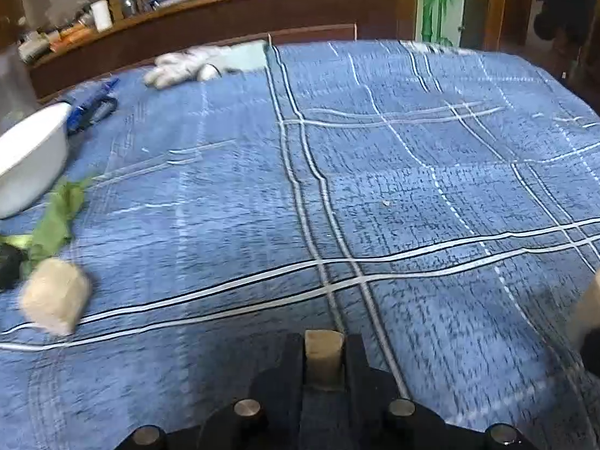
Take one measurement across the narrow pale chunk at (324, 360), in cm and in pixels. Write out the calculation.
Physical span ~ 2.1 cm
Edges: (324, 329), (324, 390)
Apparent span = 390 - 329 = 61 px
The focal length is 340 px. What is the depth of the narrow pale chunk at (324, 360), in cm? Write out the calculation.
Depth = focal length * physical span / apparent span = 340 * 2.1 / 61 = 11.7 cm
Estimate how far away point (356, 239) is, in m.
0.16
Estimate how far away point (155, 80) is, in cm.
32.8
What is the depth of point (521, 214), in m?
0.17
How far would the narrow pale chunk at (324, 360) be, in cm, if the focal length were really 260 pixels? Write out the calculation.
Depth = focal length * physical span / apparent span = 260 * 2.1 / 61 = 9.0 cm
